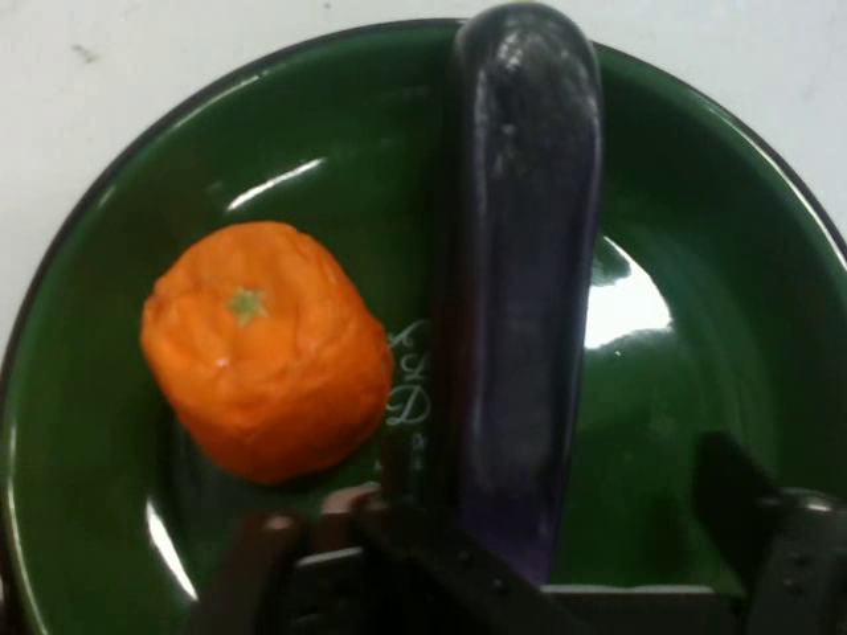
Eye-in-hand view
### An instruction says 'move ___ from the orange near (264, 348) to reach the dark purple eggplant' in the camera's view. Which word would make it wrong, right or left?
left

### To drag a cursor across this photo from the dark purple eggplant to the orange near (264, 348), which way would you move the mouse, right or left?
left

